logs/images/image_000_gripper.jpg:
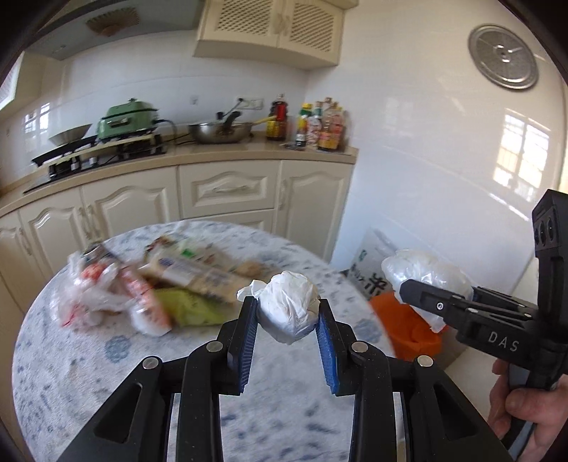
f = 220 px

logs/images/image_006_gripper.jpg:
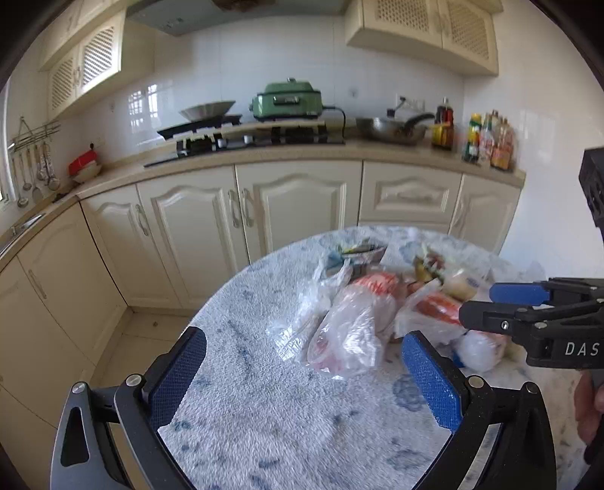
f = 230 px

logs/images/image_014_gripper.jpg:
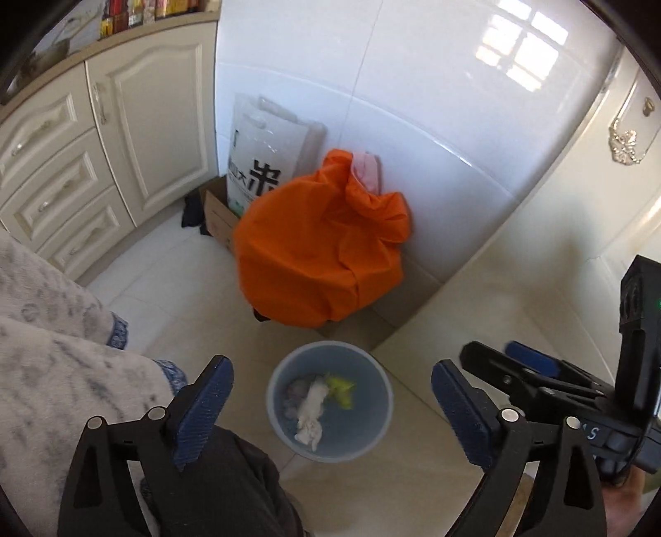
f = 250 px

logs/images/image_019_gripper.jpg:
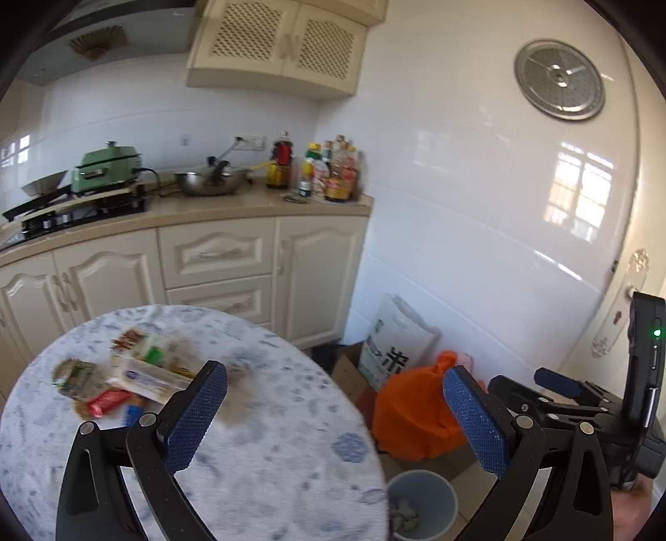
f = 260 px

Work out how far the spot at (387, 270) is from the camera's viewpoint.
Around 1028 mm
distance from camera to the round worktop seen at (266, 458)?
Around 219 mm
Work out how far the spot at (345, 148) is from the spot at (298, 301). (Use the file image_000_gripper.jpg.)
Around 1120 mm
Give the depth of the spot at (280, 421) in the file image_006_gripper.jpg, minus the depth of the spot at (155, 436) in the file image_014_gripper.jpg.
110 mm
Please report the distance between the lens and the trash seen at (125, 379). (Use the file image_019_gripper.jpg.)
Around 213 mm
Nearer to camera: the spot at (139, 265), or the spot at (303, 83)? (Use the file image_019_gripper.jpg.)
The spot at (139, 265)
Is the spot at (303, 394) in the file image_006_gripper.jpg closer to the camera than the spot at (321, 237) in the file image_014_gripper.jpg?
Yes
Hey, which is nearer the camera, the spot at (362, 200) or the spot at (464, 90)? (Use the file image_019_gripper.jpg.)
The spot at (464, 90)
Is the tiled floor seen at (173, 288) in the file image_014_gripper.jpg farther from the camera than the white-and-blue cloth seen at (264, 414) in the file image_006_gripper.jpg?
Yes
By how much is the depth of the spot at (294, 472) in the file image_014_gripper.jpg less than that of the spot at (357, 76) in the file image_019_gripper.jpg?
335 mm
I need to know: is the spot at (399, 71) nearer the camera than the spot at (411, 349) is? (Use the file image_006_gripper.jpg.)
No
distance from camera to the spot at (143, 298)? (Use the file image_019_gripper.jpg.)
Around 690 mm
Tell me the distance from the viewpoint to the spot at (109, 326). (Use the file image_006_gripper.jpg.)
Around 887 mm
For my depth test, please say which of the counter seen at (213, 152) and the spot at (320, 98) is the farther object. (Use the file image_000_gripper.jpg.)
The spot at (320, 98)
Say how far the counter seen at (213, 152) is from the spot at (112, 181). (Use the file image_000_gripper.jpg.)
Around 406 mm
